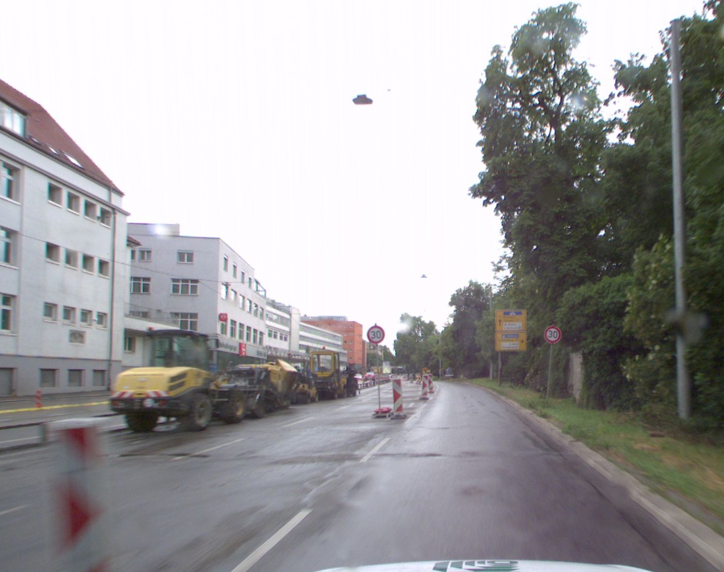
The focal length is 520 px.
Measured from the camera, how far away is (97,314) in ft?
138

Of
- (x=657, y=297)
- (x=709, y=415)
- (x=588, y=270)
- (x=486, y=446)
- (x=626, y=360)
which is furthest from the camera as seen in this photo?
(x=588, y=270)

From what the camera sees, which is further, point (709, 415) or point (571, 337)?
point (571, 337)

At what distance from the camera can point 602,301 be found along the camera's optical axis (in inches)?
617

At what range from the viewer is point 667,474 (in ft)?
18.4

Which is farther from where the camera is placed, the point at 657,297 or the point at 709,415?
the point at 657,297

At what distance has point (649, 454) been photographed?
7291 mm

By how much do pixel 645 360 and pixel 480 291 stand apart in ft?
181

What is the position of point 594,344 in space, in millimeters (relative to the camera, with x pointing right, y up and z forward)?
(7554, -1803, 15634)

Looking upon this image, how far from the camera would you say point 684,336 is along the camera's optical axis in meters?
11.7

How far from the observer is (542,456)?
323 inches

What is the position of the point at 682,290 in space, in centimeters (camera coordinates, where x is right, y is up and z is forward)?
(844, -2, 1242)

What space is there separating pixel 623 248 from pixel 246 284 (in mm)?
63710

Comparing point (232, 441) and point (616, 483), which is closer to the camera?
point (616, 483)

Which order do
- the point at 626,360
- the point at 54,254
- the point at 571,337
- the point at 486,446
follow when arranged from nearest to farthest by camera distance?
the point at 486,446 < the point at 626,360 < the point at 571,337 < the point at 54,254

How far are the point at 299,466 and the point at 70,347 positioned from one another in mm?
35520

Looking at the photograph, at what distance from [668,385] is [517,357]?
108 ft

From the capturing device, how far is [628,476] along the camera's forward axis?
5801 millimetres

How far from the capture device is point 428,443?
1036 cm

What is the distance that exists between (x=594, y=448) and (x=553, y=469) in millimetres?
1310

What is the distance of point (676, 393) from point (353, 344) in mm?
9722

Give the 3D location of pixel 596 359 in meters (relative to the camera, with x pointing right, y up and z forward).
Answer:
(7.72, -2.29, 15.79)

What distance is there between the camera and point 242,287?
251ft
